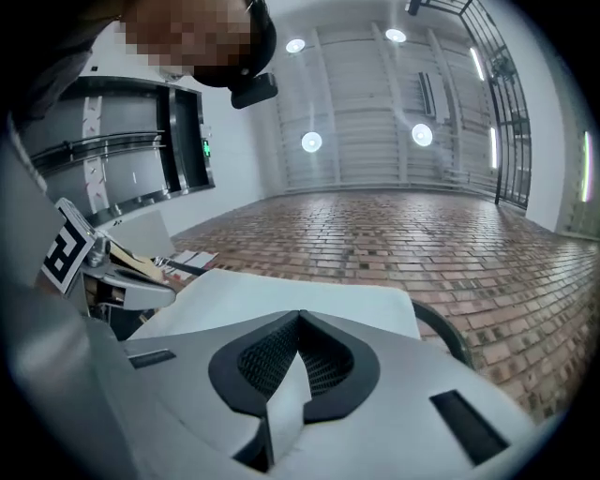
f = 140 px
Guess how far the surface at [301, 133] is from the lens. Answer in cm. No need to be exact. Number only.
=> 374
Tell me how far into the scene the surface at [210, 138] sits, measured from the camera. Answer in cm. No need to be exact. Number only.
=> 205
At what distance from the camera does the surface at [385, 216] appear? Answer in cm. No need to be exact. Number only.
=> 119
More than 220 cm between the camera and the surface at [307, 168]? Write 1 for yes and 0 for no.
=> 1
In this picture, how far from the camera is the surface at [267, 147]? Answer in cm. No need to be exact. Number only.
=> 378
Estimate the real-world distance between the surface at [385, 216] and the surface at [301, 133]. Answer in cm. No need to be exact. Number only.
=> 402
